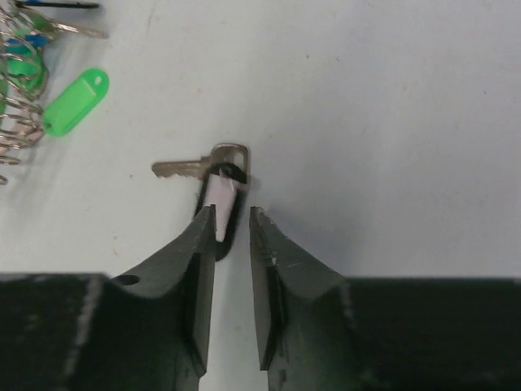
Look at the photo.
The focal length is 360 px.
At full length, the green key tag at x=82, y=95 measures close to 2.0 inches.
Between the black-tagged key at x=224, y=190 and the green key tag at x=82, y=95, the more distant from the lens is the green key tag.
As the crow flies, the black-tagged key at x=224, y=190 to the green key tag at x=82, y=95 is 4.2 inches.
